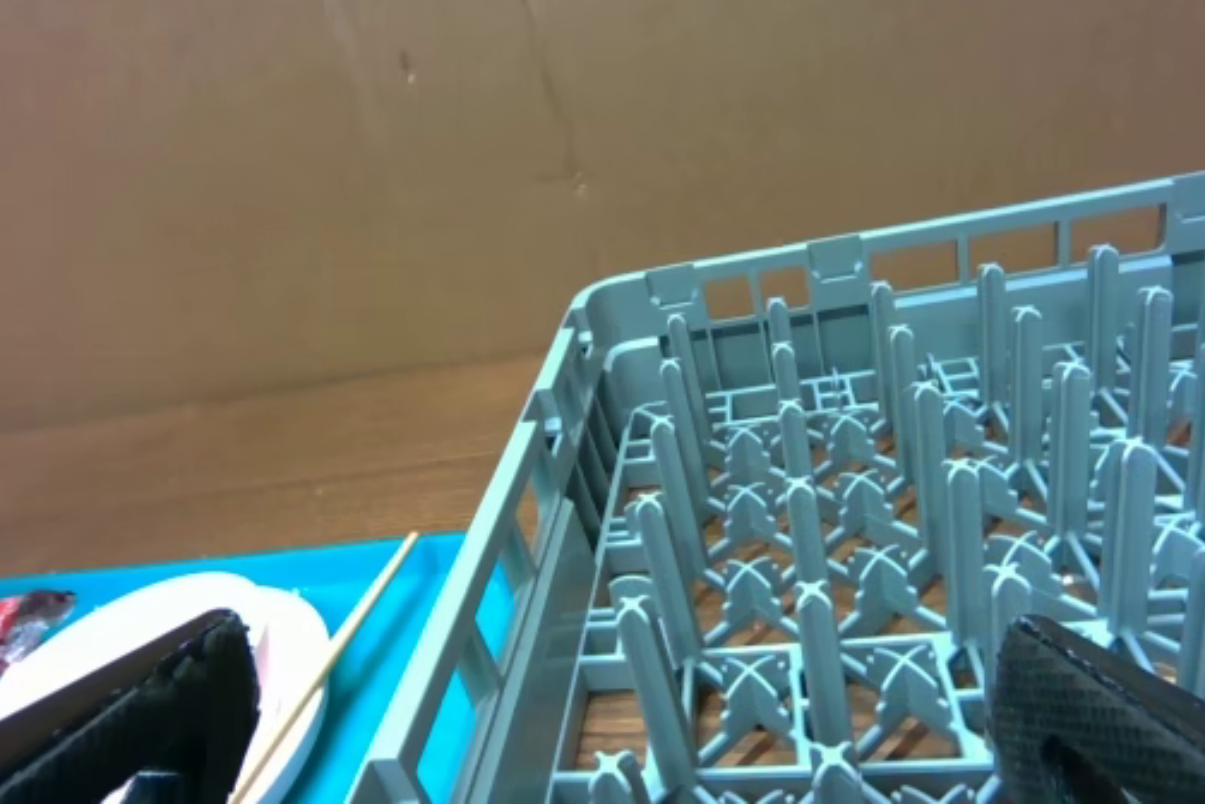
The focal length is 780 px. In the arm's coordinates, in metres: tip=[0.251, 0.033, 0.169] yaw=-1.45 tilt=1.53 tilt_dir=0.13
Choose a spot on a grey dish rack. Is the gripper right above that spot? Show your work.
Grey dish rack: at (1074, 442)
Where the gripper would land: below the image
Offset right in the image ≈ 0.151 m
Offset up in the image ≈ 0.189 m
Image right, in the arm's axes = (cos(yaw), sin(yaw)) = (cos(-1.45), sin(-1.45)) = (0.121, -0.993)
Image up, in the arm's axes = (-sin(yaw), cos(yaw)) = (0.993, 0.121)
Move = offset right × image right + offset up × image up = 0.151 × (0.121, -0.993) + 0.189 × (0.993, 0.121) = (0.206, -0.127) m
New position = tip + move = (0.251, 0.033) + (0.206, -0.127) = (0.457, -0.094) m
Length of the move = √(0.206² + (-0.127)²) = 0.242 m
Lined up (within 0.02 m)? 0.242 ≥ 0.02, so no
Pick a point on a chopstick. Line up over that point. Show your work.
Chopstick: at (392, 567)
Where the gripper would land: below the image
Offset right in the image ≈ -0.158 m
Offset up in the image ≈ 0.234 m
Image right, in the arm's axes = (cos(yaw), sin(yaw)) = (cos(-1.45), sin(-1.45)) = (0.121, -0.993)
Image up, in the arm's axes = (-sin(yaw), cos(yaw)) = (0.993, 0.121)
Move = offset right × image right + offset up × image up = -0.158 × (0.121, -0.993) + 0.234 × (0.993, 0.121) = (0.213, 0.185) m
New position = tip + move = (0.251, 0.033) + (0.213, 0.185) = (0.464, 0.218) m
Length of the move = √(0.213² + 0.185²) = 0.282 m
Lined up before the move (within 0.02 m)? 0.282 ≥ 0.02, so no
